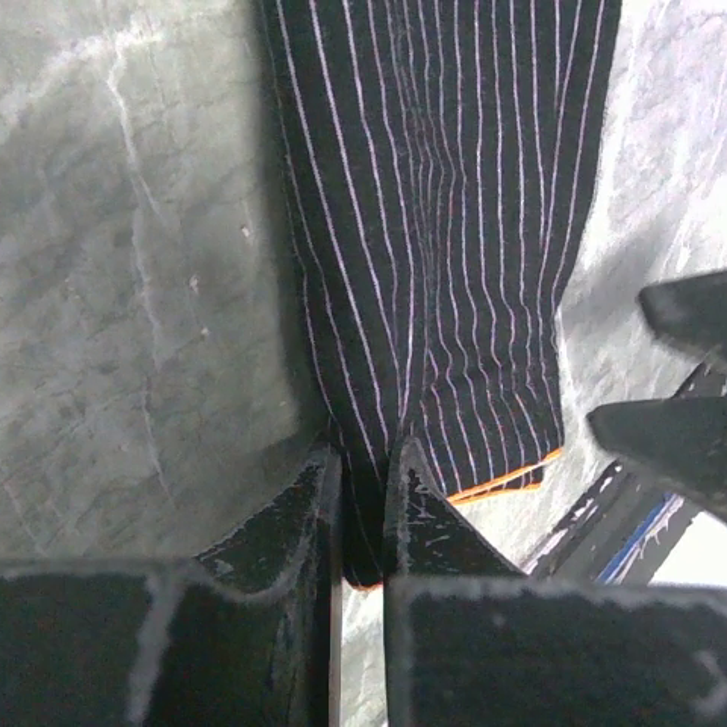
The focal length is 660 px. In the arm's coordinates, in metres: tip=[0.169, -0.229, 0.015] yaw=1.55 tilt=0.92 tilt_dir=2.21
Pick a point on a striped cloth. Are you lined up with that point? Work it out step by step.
Striped cloth: pixel (443, 91)
Going straight down, the gripper lands at: (343, 430)
Gap right in the picture ≈ 0.023 m
Gap up in the picture ≈ 0.076 m
Picture right, in the arm's axes = (cos(yaw), sin(yaw)) = (cos(1.55), sin(1.55)) = (0.021, 1.000)
Picture up, in the arm's axes = (-sin(yaw), cos(yaw)) = (-1.000, 0.021)
Move = gap right × picture right + gap up × picture up = 0.023 × (0.021, 1.000) + 0.076 × (-1.000, 0.021) = (-0.076, 0.025) m
New position = tip + move = (0.169, -0.229) + (-0.076, 0.025) = (0.093, -0.204) m
Length of the move = √((-0.076)² + 0.025²) = 0.080 m
Lined up (within 0.02 m)? 0.080 ≥ 0.02, so no
